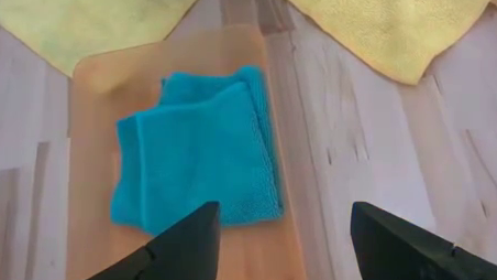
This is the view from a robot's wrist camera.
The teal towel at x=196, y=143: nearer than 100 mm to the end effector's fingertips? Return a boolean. false
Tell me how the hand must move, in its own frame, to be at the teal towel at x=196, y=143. left 66 mm, then down 60 mm, then forward 236 mm
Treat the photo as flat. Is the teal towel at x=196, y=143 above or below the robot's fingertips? above
